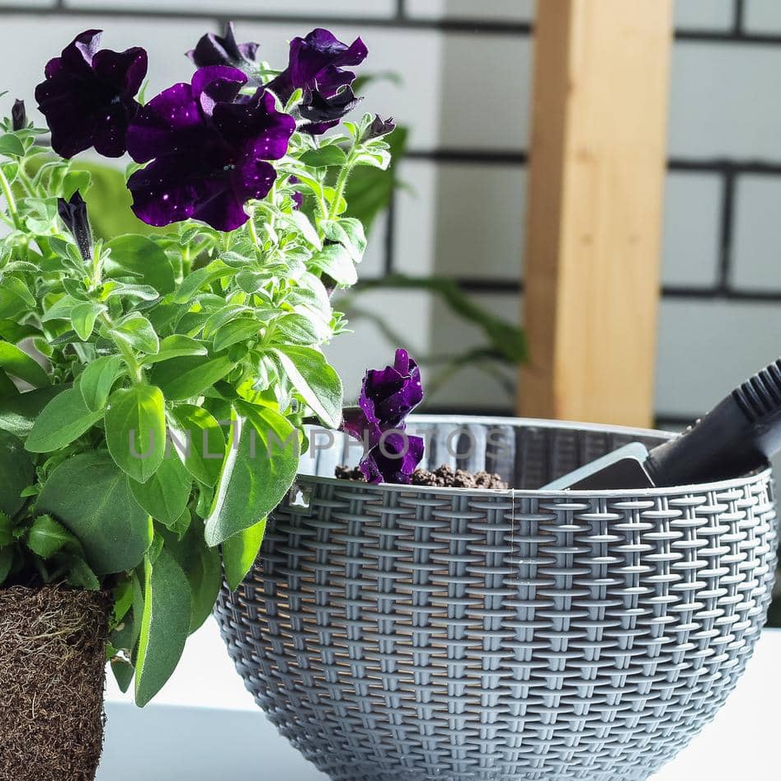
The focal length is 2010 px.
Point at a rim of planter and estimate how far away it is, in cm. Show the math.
Pixel: (546, 492)
Edge pixels: (300, 472), (771, 469)
Apparent size = sqrt((771 - 300)^2 + (472 - 469)^2) = 471 px
True size: about 20.5 cm
Distance = focal length * true size / apparent size = 2010 * 20.5 / 471 = 87.5 cm
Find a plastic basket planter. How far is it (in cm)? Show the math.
Pixel: (501, 623)
Edge pixels: (232, 651), (770, 588)
Apparent size = sqrt((770 - 232)^2 + (651 - 588)^2) = 542 px
True size: about 22.7 cm
Distance = focal length * true size / apparent size = 2010 * 22.7 / 542 = 84.2 cm
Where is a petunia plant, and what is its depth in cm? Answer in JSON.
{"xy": [68, 329], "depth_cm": 82.2}
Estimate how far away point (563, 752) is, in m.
0.845
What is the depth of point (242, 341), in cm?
78.4
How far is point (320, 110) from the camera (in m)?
0.799
